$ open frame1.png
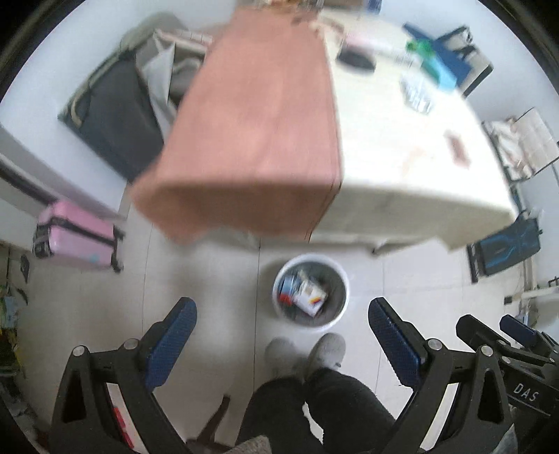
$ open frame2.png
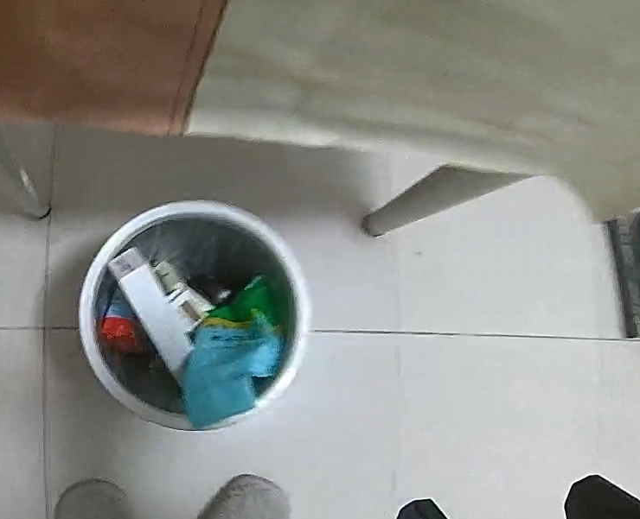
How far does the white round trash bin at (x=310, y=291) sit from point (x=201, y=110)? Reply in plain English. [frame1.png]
Point (x=201, y=110) and the white round trash bin at (x=310, y=291) are 64.6 centimetres apart.
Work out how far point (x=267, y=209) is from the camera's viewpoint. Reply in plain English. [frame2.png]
The scene depth at point (x=267, y=209) is 89.2 centimetres.
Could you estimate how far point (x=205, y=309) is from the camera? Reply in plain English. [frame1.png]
The camera sees point (x=205, y=309) at a depth of 88.1 centimetres.
